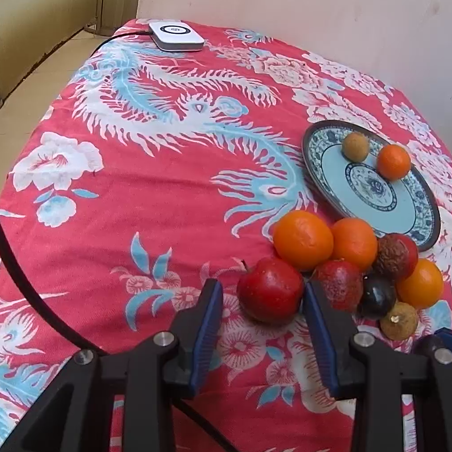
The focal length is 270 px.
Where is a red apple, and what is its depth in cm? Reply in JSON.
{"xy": [270, 296], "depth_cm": 11.2}
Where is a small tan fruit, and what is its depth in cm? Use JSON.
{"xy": [356, 145], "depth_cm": 22.3}
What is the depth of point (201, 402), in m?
0.097
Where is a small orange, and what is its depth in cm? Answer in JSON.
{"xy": [394, 162], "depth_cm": 22.5}
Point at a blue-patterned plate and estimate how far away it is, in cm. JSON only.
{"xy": [407, 211], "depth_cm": 22.4}
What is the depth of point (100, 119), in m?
0.176
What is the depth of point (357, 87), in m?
0.402
